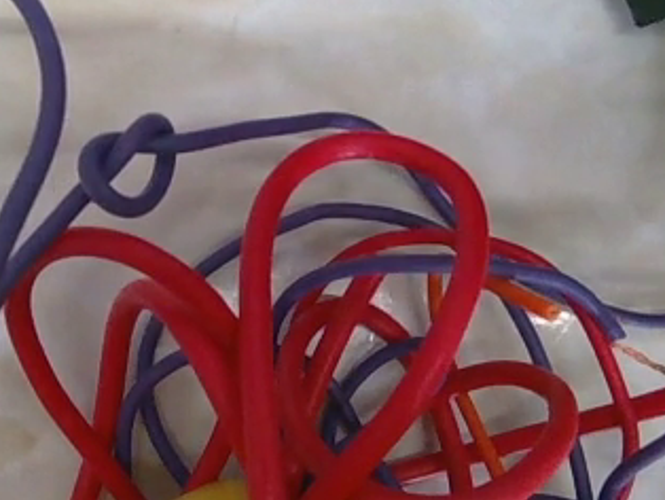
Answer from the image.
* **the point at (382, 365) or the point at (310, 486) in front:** The point at (310, 486)
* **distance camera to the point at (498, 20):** 114 mm
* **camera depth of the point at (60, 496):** 96 mm
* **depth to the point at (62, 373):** 96 mm
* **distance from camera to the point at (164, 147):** 99 mm
